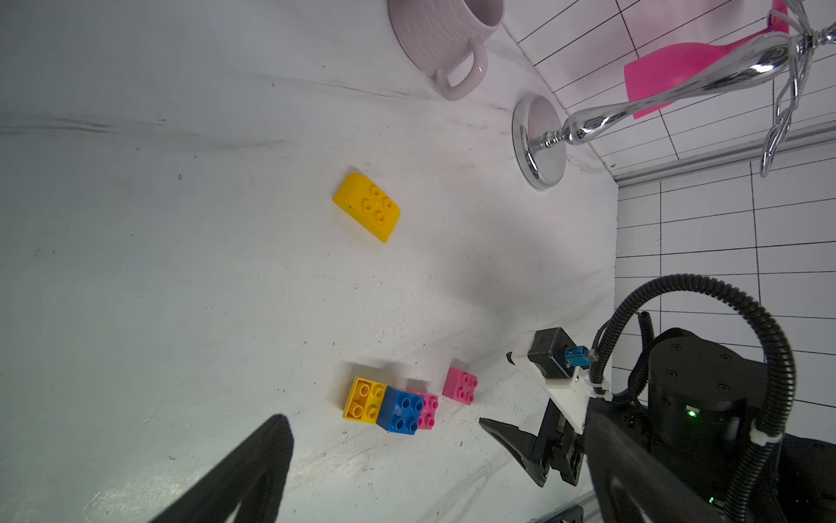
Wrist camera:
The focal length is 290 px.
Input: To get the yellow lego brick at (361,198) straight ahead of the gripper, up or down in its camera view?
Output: up
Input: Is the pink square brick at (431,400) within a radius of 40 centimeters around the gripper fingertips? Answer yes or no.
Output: yes
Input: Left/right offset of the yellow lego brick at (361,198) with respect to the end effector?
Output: left 6.5 centimeters
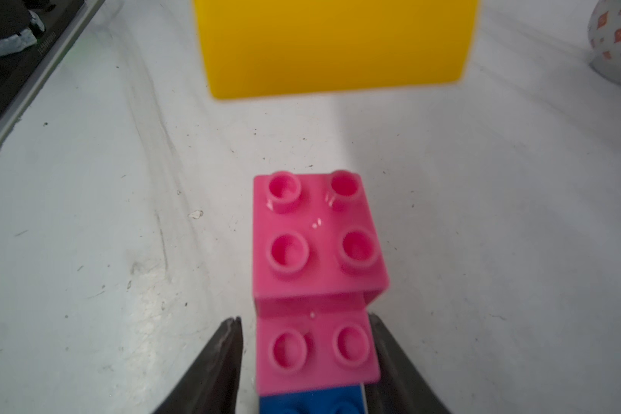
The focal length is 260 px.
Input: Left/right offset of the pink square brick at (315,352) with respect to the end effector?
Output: right 0.4 centimeters
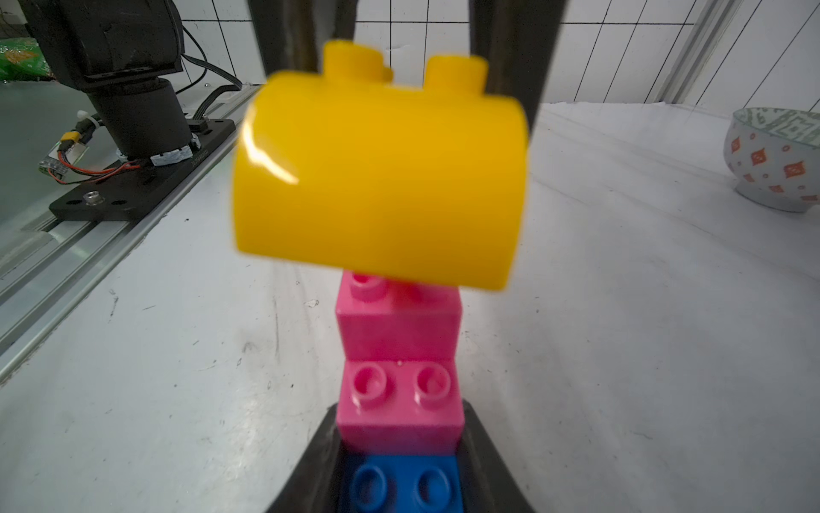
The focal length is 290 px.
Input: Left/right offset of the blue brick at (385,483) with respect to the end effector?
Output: left 0.3 centimeters
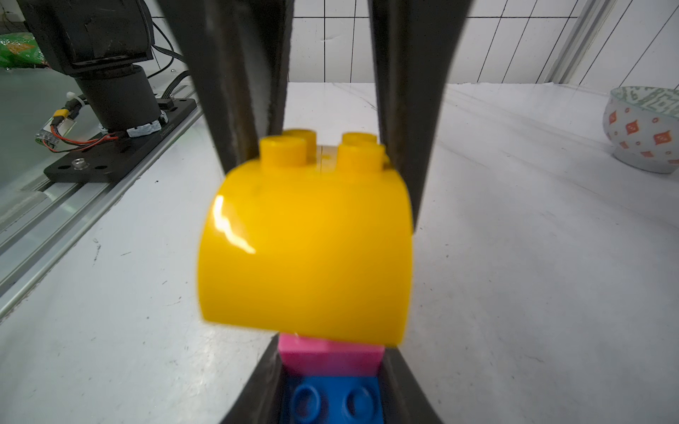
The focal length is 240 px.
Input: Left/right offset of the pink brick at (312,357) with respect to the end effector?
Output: left 0.5 centimeters
